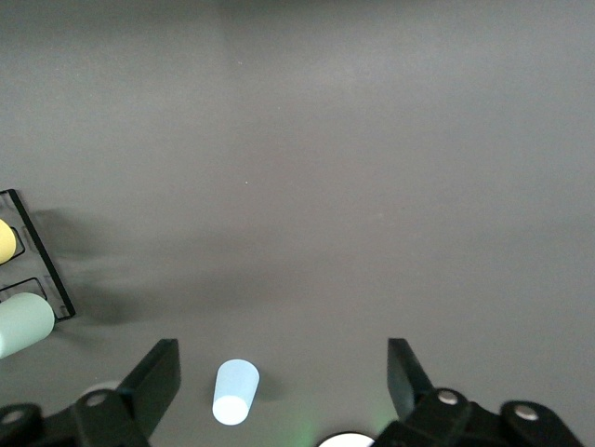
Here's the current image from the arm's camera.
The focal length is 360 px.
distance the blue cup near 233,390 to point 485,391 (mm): 471
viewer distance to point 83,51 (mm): 502
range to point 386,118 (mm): 536
